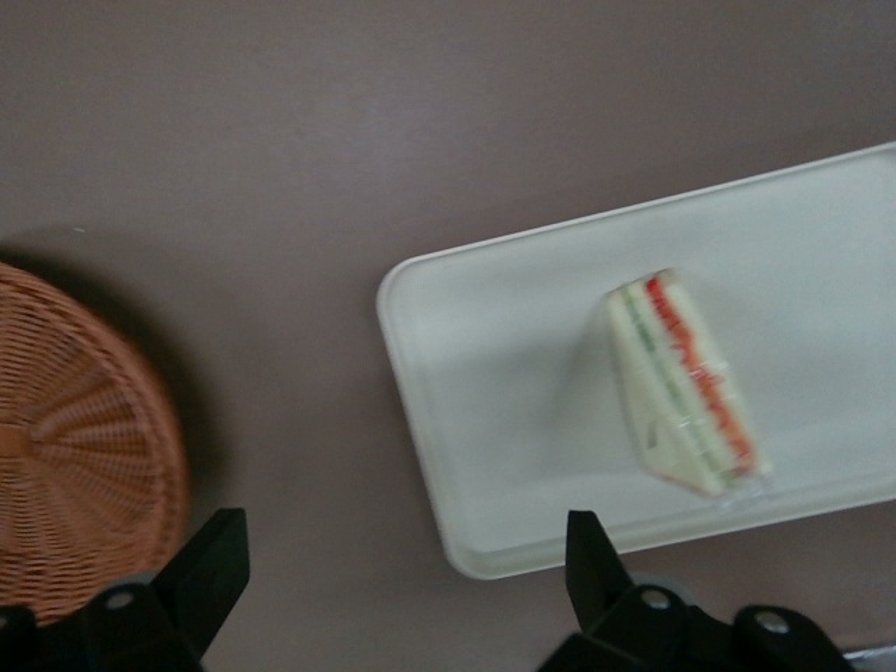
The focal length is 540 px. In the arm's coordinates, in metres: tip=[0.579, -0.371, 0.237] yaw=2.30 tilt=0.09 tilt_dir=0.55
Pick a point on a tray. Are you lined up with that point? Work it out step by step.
Tray: at (781, 255)
Spot straight below the gripper: (437, 335)
Offset right in the image ~ 0.238 m
Offset up in the image ~ 0.055 m
Image right, in the arm's axes = (cos(yaw), sin(yaw)) = (cos(2.30), sin(2.30)) = (-0.666, 0.746)
Image up, in the arm's axes = (-sin(yaw), cos(yaw)) = (-0.746, -0.666)
Move = offset right * image right + offset up * image up = 0.238 * (-0.666, 0.746) + 0.055 * (-0.746, -0.666) = (-0.200, 0.141) m
Target = tip + move = (0.579, -0.371) + (-0.200, 0.141) = (0.379, -0.230) m
Length of the move = sqrt((-0.200)**2 + 0.141**2) = 0.245 m
Lined up (within 0.02 m)? 0.245 >= 0.02, so no
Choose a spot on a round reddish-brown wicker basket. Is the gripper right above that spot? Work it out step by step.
Round reddish-brown wicker basket: at (94, 500)
Spot straight below the gripper: (437, 335)
Offset right in the image ~ -0.265 m
Offset up in the image ~ -0.125 m
Image right, in the arm's axes = (cos(yaw), sin(yaw)) = (cos(2.30), sin(2.30)) = (-0.666, 0.746)
Image up, in the arm's axes = (-sin(yaw), cos(yaw)) = (-0.746, -0.666)
Move = offset right * image right + offset up * image up = -0.265 * (-0.666, 0.746) + (-0.125) * (-0.746, -0.666) = (0.270, -0.114) m
Target = tip + move = (0.579, -0.371) + (0.270, -0.114) = (0.849, -0.485) m
Length of the move = sqrt(0.270**2 + (-0.114)**2) = 0.293 m
Lined up (within 0.02 m)? 0.293 >= 0.02, so no
